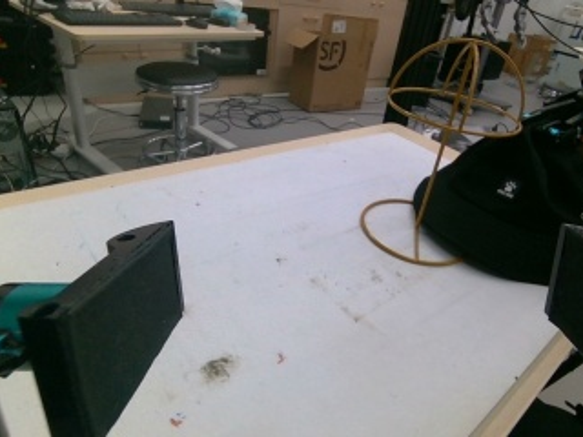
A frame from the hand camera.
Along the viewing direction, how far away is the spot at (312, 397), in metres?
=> 0.326 m or so.
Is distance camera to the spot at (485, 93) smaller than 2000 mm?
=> Nope.
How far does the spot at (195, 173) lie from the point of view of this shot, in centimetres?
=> Roughly 62.2 cm.
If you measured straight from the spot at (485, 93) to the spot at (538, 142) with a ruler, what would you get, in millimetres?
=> Somewhere around 3508 mm.
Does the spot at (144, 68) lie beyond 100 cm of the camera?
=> Yep.
